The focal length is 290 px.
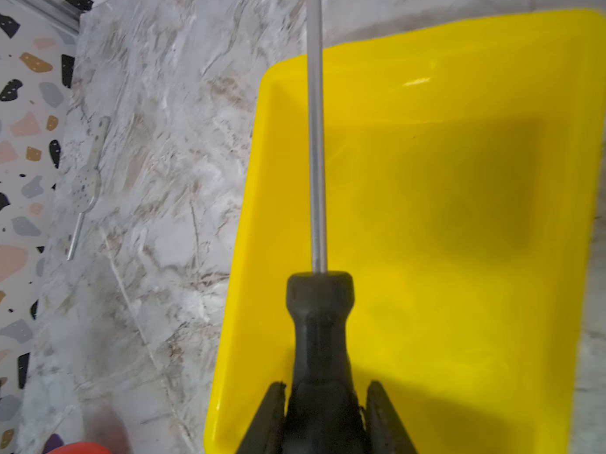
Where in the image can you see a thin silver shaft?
[316, 151]

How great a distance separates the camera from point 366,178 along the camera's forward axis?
22.3 centimetres

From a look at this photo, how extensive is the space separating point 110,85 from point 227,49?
0.235 meters

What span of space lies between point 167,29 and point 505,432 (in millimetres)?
514

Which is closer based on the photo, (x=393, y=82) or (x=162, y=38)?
(x=393, y=82)

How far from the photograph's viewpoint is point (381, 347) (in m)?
0.203

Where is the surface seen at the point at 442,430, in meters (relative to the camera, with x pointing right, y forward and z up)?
(0.087, 0.176, -0.119)

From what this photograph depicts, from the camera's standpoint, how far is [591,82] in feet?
0.343

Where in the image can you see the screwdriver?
(322,325)

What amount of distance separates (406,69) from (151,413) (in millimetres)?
383

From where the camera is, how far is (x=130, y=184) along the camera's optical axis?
39.8 centimetres

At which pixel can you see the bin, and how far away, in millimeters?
(481, 197), 180 millimeters

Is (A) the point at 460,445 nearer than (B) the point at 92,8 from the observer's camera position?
Yes

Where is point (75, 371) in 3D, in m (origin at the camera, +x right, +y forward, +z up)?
(-0.299, 0.414, -0.180)

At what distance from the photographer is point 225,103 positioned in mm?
322

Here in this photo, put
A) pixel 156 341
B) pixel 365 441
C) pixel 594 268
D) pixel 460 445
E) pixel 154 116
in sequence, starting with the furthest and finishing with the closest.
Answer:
pixel 154 116
pixel 156 341
pixel 460 445
pixel 594 268
pixel 365 441

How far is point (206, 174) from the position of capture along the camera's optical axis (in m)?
0.324

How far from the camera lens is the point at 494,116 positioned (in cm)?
18.0

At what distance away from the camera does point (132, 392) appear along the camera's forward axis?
1.134 ft

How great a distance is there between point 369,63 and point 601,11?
0.474ft
